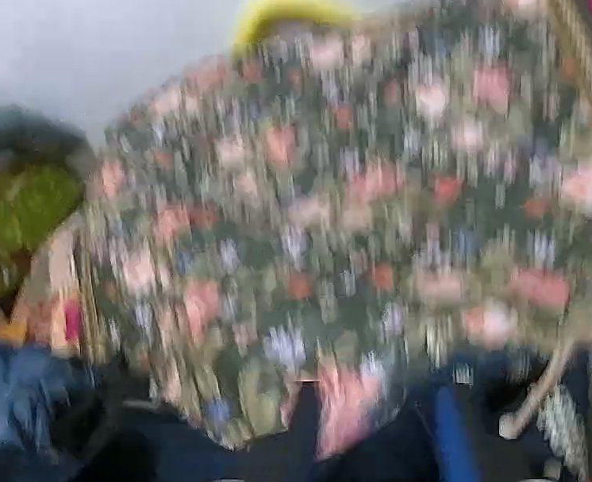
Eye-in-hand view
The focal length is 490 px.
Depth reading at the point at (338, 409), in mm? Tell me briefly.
It's about 268 millimetres away.
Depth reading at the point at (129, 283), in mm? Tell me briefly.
It's about 585 millimetres away.
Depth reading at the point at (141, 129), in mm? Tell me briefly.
It's about 694 millimetres away.
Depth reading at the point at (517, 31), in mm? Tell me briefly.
It's about 482 millimetres away.
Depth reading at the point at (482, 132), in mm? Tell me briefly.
It's about 464 millimetres away.
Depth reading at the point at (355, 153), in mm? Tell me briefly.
It's about 530 millimetres away.
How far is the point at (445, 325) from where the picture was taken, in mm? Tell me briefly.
About 270 millimetres.
